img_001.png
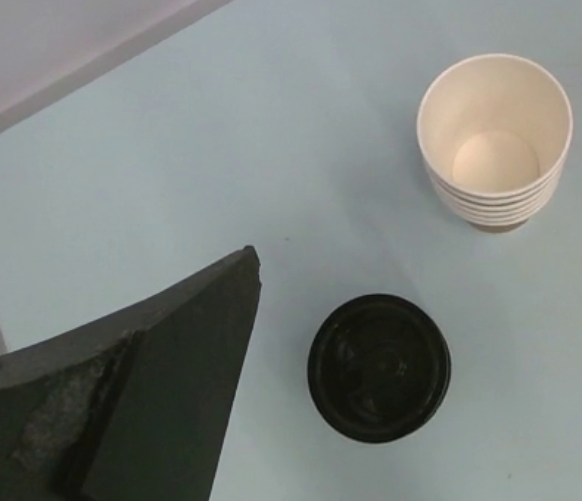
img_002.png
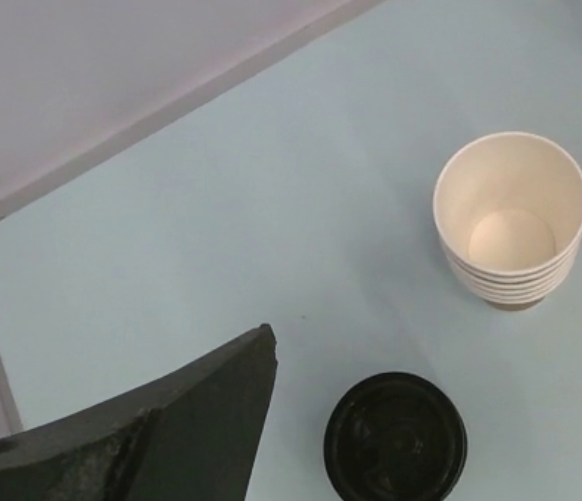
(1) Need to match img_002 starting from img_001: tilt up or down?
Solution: up
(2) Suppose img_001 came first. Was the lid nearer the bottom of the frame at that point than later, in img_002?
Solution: no
